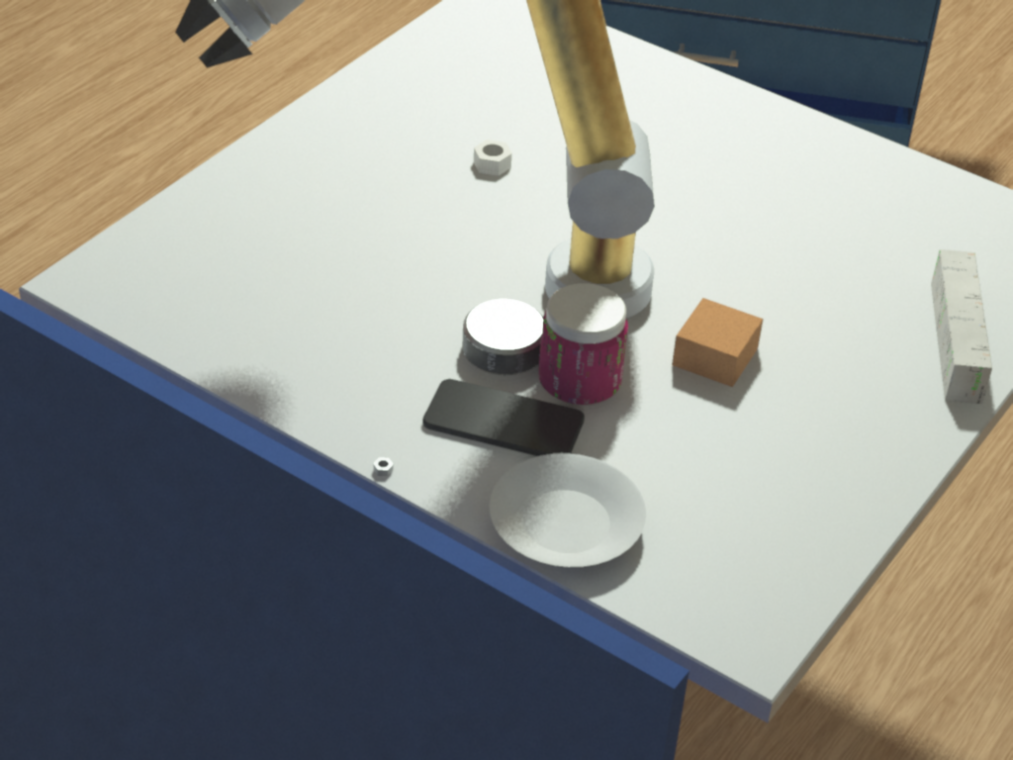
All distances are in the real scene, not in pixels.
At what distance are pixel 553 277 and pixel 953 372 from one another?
0.42m

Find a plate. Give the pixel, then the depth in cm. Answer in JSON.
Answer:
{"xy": [567, 510], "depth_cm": 177.6}

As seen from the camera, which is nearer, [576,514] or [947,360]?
[576,514]

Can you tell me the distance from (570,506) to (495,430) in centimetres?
11.8

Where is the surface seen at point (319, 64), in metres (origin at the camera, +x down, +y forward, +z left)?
(-0.585, 3.547, 0.348)

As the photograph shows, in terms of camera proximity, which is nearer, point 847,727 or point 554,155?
point 554,155

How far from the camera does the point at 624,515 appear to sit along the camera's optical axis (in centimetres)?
176.4

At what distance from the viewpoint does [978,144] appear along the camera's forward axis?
3.45 metres

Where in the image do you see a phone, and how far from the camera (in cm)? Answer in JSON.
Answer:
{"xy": [503, 419], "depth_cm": 185.8}

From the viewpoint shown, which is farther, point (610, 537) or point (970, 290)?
point (970, 290)

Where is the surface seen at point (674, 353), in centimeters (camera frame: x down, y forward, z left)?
(-2.6, 192.8, -16.9)

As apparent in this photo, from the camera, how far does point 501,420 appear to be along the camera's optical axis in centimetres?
185.6

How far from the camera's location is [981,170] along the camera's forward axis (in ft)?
11.12

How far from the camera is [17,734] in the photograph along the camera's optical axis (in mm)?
2037

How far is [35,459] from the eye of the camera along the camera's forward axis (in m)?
1.68

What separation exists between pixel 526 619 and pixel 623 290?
2.183ft

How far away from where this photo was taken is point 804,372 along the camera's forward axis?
194.1cm

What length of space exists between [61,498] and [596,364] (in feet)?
1.70

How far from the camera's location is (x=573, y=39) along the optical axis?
1.78m
